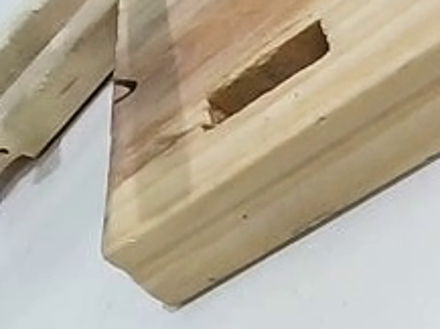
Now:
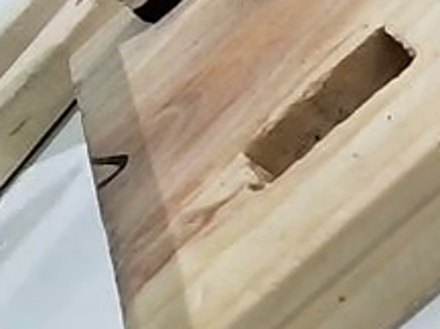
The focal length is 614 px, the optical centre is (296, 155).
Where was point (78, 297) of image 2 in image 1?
hidden
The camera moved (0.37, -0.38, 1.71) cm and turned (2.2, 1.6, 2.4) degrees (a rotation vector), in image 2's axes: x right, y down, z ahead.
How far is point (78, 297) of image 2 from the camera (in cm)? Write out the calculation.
In image 1: hidden, so can't triangulate
Depth ≈ 16.2 cm
